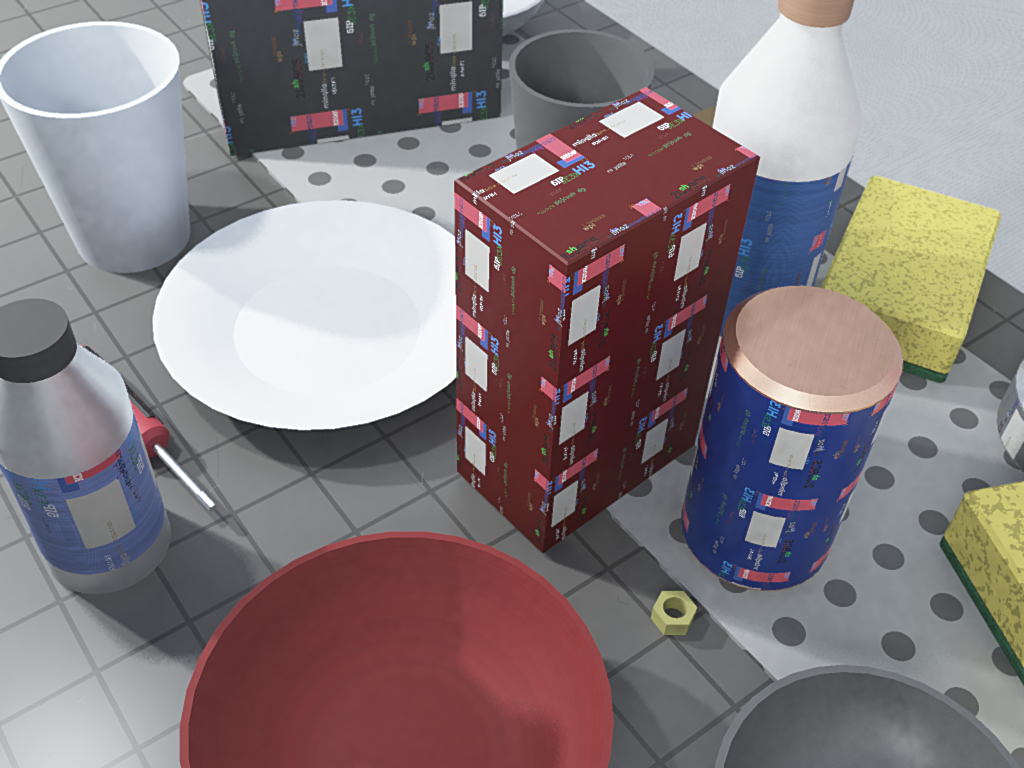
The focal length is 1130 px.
| the plate near (313, 315) z distance from camera (inches) | 23 |
| viewer distance to the bottle near (75, 455) (inches) | 16 |
| the cup near (109, 152) z-depth (inches) | 22 |
